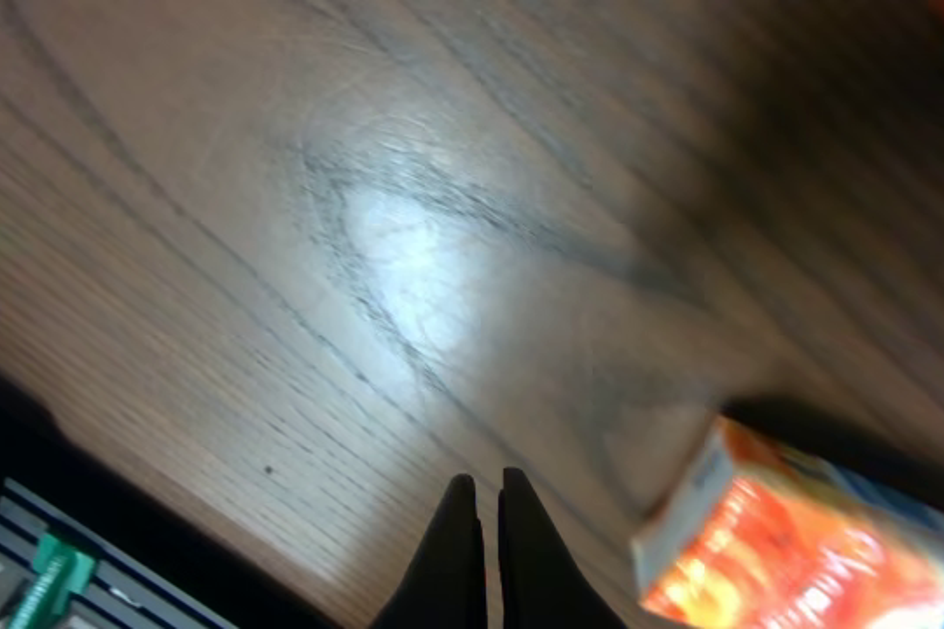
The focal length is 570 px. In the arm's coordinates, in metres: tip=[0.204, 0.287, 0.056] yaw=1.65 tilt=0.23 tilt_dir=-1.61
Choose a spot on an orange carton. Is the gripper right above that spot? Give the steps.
Orange carton: pixel (785, 547)
Where the gripper would land: (533, 343)
Gap right in the image ≈ 0.065 m
Gap up in the image ≈ -0.033 m
Image right, in the arm's axes = (cos(yaw), sin(yaw)) = (cos(1.65), sin(1.65)) = (-0.079, 0.997)
Image up, in the arm's axes = (-sin(yaw), cos(yaw)) = (-0.997, -0.079)
Move = gap right × image right + gap up × image up = 0.065 × (-0.079, 0.997) + (-0.033) × (-0.997, -0.079) = (0.028, 0.067) m
Target = tip + move = (0.204, 0.287) + (0.028, 0.067) = (0.232, 0.354) m
Length of the move = √(0.028² + 0.067²) = 0.073 m
Lined up (within 0.02 m)? 0.073 ≥ 0.02, so no
